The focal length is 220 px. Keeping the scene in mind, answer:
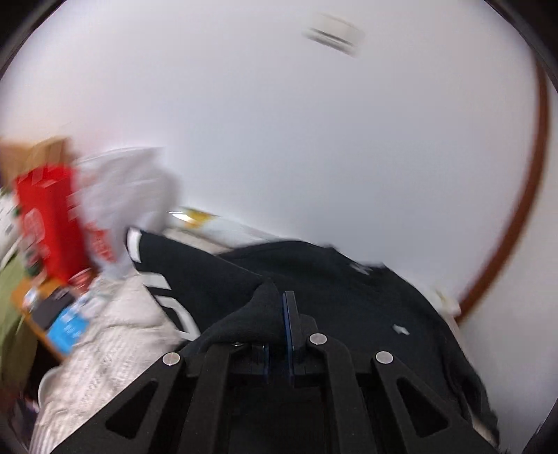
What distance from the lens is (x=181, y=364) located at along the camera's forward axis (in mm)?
63

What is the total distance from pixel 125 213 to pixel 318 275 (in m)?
0.409

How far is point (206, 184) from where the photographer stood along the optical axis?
0.443 m

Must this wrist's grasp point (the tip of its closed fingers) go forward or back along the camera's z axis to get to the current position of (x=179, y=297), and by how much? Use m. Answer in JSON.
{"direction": "forward", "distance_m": 0.033}

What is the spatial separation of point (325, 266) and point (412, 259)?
0.944 feet

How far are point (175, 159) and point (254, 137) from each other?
187mm

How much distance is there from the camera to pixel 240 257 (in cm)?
37.3

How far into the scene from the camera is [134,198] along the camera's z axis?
35.6cm

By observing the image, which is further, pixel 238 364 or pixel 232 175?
pixel 232 175

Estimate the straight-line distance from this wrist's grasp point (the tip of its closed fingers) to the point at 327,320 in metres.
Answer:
0.235

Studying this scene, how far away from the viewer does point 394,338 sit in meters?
0.337

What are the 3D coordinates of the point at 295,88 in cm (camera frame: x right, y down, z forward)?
(3.8, -30.1, 34.0)

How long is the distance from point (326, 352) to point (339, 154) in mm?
409

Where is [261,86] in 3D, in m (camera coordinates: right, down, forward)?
(-0.030, -0.306, 0.341)

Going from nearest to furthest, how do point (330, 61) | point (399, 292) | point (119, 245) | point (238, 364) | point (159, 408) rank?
point (159, 408) < point (238, 364) < point (330, 61) < point (119, 245) < point (399, 292)

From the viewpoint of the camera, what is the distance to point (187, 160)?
41.8 centimetres

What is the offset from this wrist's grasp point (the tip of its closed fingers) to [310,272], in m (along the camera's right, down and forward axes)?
(0.065, 0.023, 0.271)

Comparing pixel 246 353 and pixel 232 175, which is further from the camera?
pixel 232 175

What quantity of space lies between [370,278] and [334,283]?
0.102m

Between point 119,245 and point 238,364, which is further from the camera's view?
point 119,245

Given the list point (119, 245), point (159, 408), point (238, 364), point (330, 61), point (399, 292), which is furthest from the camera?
point (399, 292)

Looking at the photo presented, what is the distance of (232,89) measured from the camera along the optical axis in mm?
345

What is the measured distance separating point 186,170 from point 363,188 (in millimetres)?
393

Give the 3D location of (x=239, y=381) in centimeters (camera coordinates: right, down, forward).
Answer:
(-1.4, 5.2, 6.8)

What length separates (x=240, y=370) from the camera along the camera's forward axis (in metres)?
0.069

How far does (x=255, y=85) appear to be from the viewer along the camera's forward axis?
1.114 feet

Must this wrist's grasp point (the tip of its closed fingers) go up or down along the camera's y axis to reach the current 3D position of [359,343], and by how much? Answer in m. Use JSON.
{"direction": "down", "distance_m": 0.131}
